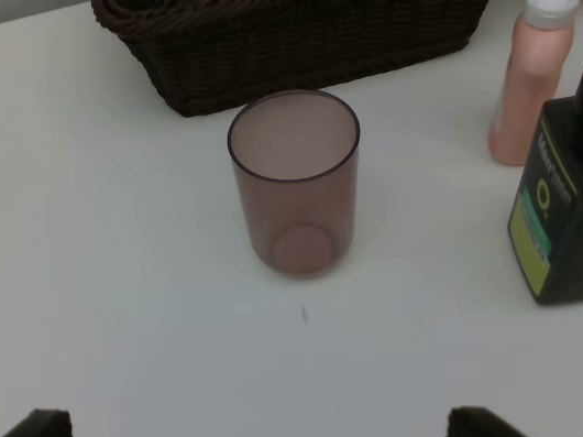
From what you can see, is the cup narrow enough to fit between fingers opened to 3cm?
Answer:
no
The pump bottle doesn't move. Which way, right or left, does the cup need to travel in the image to reach it?
Answer:
right
